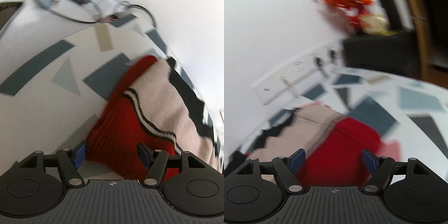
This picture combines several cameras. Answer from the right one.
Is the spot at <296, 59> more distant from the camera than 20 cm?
Yep
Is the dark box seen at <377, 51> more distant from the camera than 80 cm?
Nope
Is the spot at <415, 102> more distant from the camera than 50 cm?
Nope
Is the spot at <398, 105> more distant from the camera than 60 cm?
Nope
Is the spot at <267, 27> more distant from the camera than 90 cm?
Nope
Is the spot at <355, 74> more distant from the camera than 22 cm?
Yep
